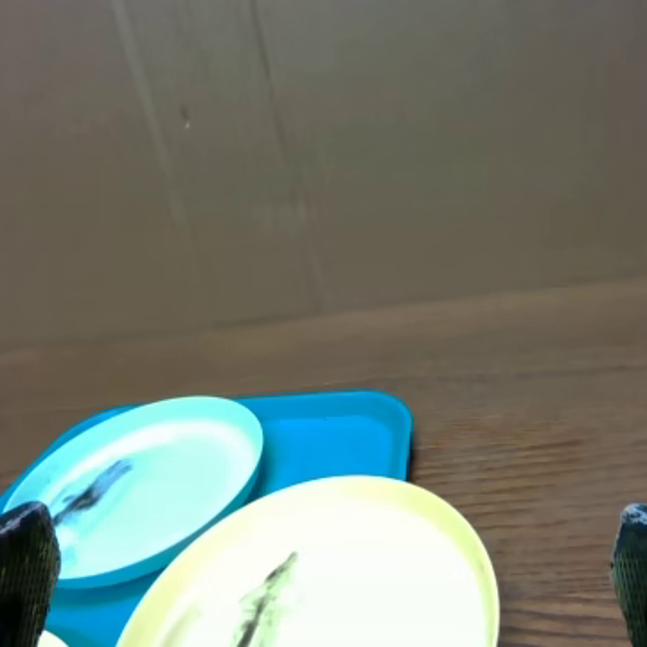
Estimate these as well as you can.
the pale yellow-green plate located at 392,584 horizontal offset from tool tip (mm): 30 right
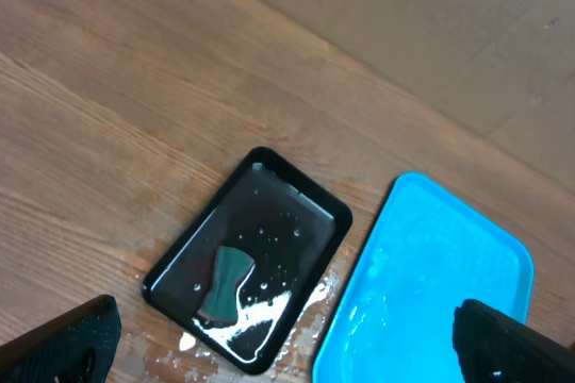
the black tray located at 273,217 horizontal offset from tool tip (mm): 23 left
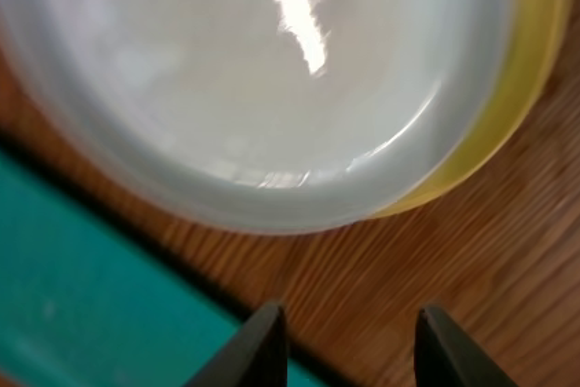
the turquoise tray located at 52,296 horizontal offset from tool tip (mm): 241 left
